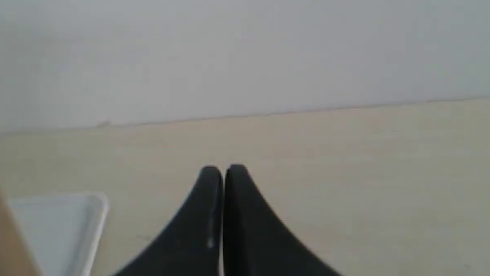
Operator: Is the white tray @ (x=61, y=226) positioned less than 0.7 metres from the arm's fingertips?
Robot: yes
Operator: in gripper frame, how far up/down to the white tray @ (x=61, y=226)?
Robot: 0.230 metres down
